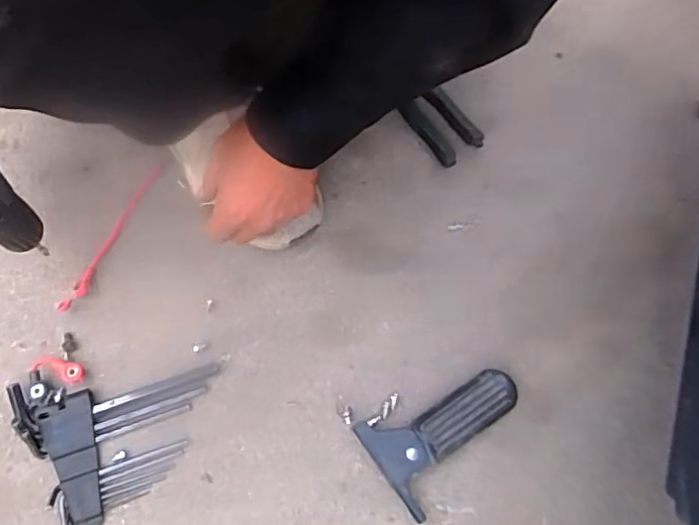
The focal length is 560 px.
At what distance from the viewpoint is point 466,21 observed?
1.052 feet

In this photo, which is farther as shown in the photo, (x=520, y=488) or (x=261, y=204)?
(x=520, y=488)

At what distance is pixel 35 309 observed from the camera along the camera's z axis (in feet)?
1.625

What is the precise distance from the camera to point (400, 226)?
0.577 m

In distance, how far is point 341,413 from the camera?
524 millimetres

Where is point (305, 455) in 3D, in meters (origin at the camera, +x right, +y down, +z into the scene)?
(-0.042, 0.167, 0.512)

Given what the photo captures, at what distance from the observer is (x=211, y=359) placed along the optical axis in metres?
0.516

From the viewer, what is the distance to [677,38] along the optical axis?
655 millimetres

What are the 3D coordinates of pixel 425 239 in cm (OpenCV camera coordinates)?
(7.2, -2.5, 57.6)

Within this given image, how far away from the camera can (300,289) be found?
546mm

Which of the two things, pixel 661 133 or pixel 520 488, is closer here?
pixel 520 488

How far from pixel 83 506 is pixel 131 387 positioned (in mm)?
101

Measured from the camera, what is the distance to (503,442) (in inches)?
21.23

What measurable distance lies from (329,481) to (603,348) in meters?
0.278

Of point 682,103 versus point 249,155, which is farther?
point 682,103

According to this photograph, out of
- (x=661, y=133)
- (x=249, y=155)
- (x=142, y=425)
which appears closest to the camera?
(x=249, y=155)

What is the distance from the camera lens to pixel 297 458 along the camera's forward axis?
51.0 cm

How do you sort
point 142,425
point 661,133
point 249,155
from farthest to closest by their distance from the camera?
point 661,133 → point 142,425 → point 249,155

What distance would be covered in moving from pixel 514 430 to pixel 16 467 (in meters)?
0.437

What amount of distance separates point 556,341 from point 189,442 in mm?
347

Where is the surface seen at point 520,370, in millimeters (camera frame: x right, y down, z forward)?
(150, 96, 553)

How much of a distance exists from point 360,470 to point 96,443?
0.231 metres

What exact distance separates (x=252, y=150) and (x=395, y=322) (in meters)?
0.229
